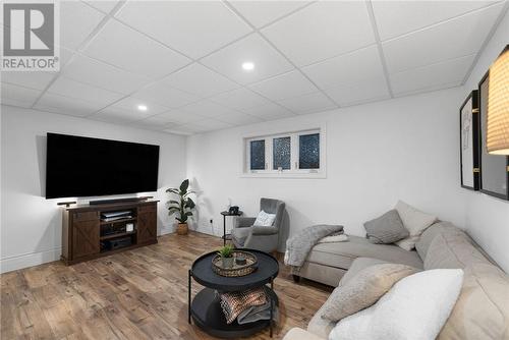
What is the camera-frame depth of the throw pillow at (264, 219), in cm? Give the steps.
Opposite edges: (255, 218), (275, 218)
True size across the line of sight ≈ 35.4 cm
Apparent size = 275 - 255 = 20 px
Focal length ≈ 220 px
Depth = focal length · true size / apparent size = 220 · 35.4 / 20 = 389.4 cm
